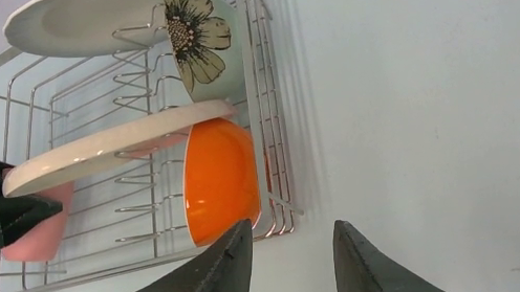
> What is the remaining forward travel for the fingers to reach the orange bowl seen at [221, 197]? Measure in meters. Just the number.
0.101
> Compare the cream plate seen at [109, 149] and the flower-patterned bowl seen at [202, 28]: which is nearer the fingertips?
cream plate
> Does reaching the orange bowl seen at [221, 197] mean moving the hand left or right?
left
